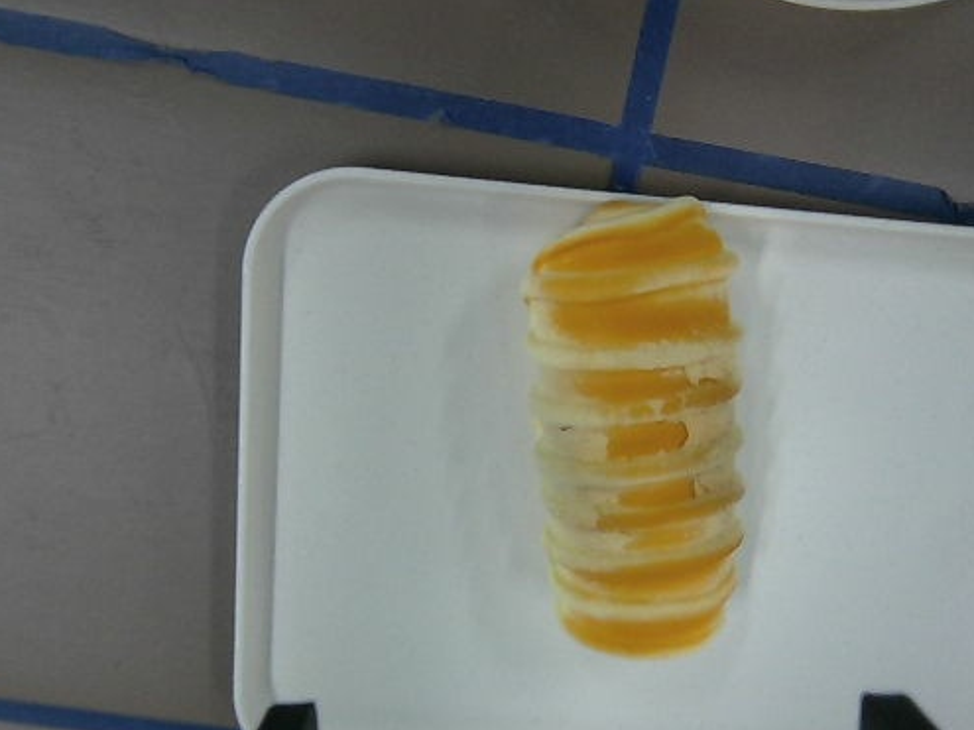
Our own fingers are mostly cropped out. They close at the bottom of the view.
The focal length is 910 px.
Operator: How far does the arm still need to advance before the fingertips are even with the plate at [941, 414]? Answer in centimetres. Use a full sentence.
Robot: In the pointing direction, the distance still to close between the jaws and the plate at [941, 414] is 16.1cm.
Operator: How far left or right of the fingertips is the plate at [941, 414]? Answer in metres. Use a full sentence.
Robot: Lining my fingers up with the plate at [941, 414] takes a sideways move of 0.136m right.
